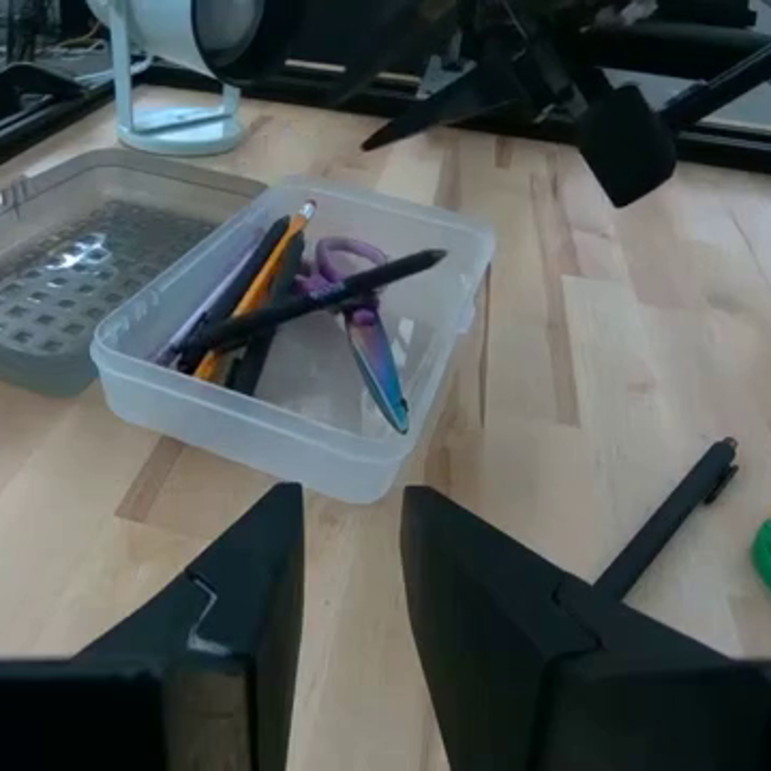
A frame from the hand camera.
Input: If a visual-servo error is the purple-handled scissors at (386, 395)'s pixel position minus the orange pencil at (253, 298)'s, does the x part of that error point right or left?
Output: Right.
Input: Interpolating halfway from the purple-handled scissors at (386, 395) toward the orange pencil at (253, 298), is the new point to the right or left of where you started?
Output: Left.
